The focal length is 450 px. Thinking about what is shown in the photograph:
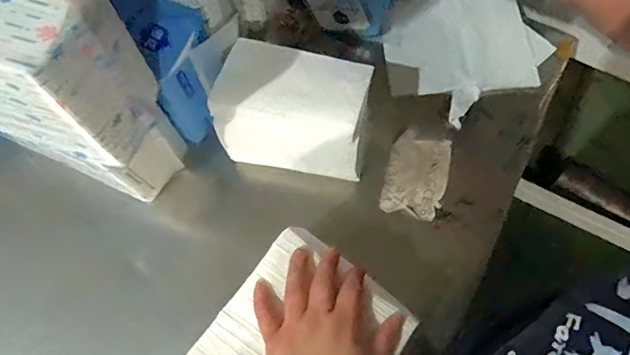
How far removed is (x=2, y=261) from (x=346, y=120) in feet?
1.94

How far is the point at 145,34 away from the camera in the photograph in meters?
0.45

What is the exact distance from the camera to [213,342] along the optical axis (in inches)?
16.50

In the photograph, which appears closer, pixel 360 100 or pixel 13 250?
pixel 360 100

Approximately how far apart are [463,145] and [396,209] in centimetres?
11.7

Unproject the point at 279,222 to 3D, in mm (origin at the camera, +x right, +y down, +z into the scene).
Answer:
(-49, 63, 630)

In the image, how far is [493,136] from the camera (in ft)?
1.87

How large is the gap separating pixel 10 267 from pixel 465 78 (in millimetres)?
719

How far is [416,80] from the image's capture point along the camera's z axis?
594mm

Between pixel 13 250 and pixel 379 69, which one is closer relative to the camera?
pixel 379 69

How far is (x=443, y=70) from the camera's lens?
59.2cm

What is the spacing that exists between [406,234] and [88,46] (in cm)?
38.1

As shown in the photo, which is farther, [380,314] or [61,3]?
[380,314]

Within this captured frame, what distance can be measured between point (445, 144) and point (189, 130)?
0.31m

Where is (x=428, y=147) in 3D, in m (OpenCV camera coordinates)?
(0.140, -0.037, 0.558)

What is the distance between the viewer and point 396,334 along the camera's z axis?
1.337ft

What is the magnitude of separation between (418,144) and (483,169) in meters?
0.09

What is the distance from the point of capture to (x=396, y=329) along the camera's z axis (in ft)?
1.34

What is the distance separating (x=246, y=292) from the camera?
433 millimetres

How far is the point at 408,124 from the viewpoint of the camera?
1.861ft

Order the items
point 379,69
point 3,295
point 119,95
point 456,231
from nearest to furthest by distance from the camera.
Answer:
point 119,95, point 456,231, point 379,69, point 3,295

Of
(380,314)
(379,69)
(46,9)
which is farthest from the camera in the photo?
(379,69)

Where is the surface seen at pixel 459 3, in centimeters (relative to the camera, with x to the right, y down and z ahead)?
(19.4, -23.3, 61.1)
